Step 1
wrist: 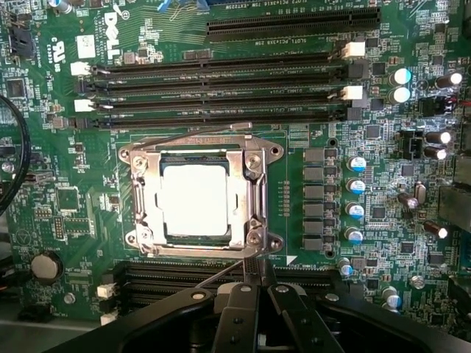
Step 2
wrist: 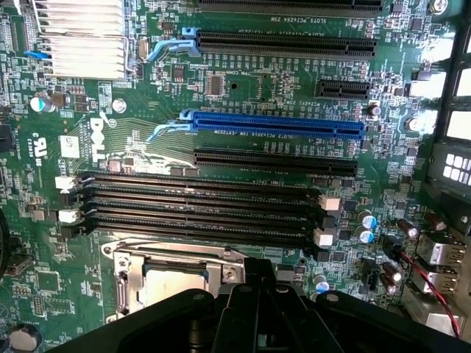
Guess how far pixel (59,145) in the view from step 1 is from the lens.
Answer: ~18.9 cm.
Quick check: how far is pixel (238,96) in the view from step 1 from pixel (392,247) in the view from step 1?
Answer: ~12.4 cm.
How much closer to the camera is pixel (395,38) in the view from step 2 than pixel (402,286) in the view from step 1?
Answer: 2.3 cm.
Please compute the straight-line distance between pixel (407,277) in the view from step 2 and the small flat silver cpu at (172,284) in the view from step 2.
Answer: ~14.8 cm.
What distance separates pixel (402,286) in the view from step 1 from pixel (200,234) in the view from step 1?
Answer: ~12.4 cm.
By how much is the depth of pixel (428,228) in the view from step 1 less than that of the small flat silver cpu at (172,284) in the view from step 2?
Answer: 2.6 cm.
